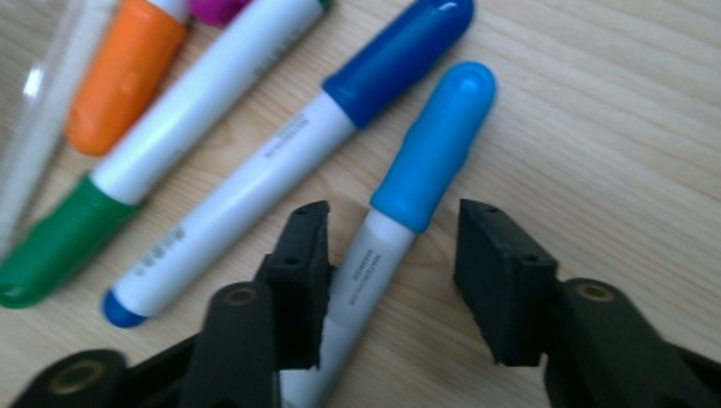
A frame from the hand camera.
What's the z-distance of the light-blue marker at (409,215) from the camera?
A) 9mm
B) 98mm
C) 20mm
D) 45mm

B) 98mm

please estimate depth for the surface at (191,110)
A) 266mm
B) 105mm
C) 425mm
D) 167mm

B) 105mm

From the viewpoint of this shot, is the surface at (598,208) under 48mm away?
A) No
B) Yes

A) No

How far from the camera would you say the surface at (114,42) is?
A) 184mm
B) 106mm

B) 106mm

